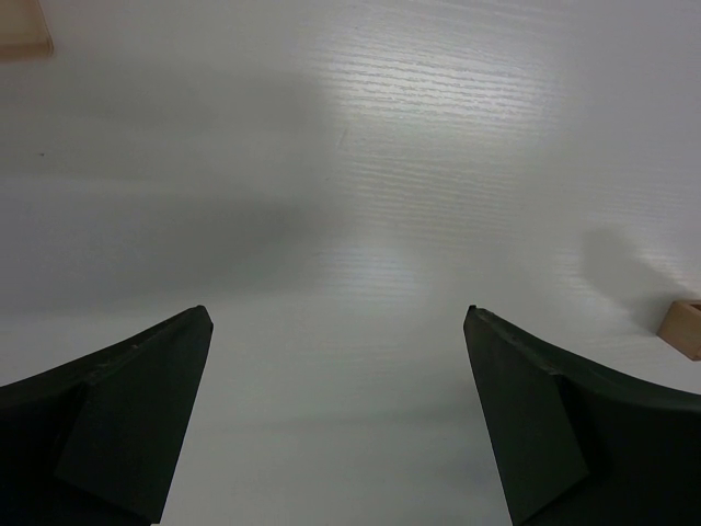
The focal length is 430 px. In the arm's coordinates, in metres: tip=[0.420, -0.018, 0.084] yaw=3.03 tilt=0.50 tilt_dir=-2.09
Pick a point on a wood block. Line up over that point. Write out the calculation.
Wood block: at (680, 329)
Going straight down, the gripper lands at: (308, 242)
Error right in the image ≈ 0.250 m
Error up in the image ≈ -0.083 m
Image right, in the arm's axes = (cos(yaw), sin(yaw)) = (cos(3.03), sin(3.03)) = (-0.994, 0.111)
Image up, in the arm's axes = (-sin(yaw), cos(yaw)) = (-0.111, -0.994)
Move = error right × image right + error up × image up = 0.250 × (-0.994, 0.111) + (-0.083) × (-0.111, -0.994) = (-0.239, 0.110) m
Target = tip + move = (0.420, -0.018) + (-0.239, 0.110) = (0.181, 0.092) m
Length of the move = √((-0.239)² + 0.110²) = 0.263 m
Lined up before the move (within 0.02 m)? 0.263 ≥ 0.02, so no
